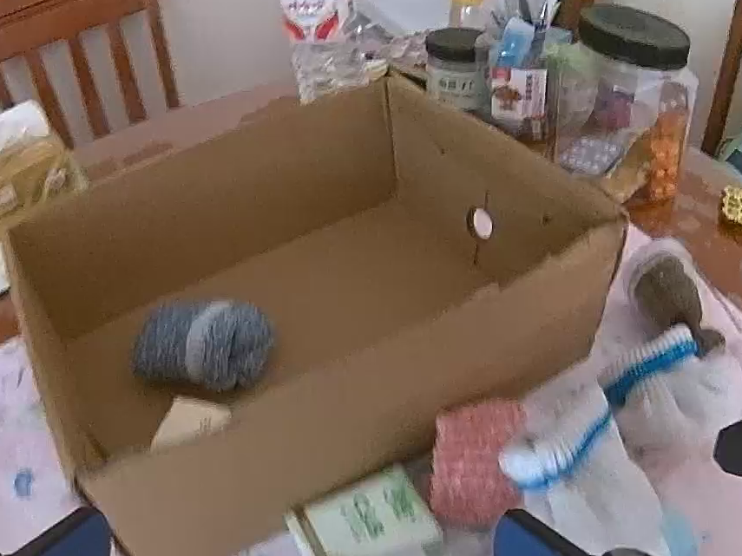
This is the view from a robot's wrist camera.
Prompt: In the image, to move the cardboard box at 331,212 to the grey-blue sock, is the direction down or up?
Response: down

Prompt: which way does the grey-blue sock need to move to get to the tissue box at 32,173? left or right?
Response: left

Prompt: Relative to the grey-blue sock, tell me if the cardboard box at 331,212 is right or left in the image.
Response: right

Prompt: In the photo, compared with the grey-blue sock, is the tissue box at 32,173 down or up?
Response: up

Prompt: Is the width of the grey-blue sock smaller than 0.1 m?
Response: yes

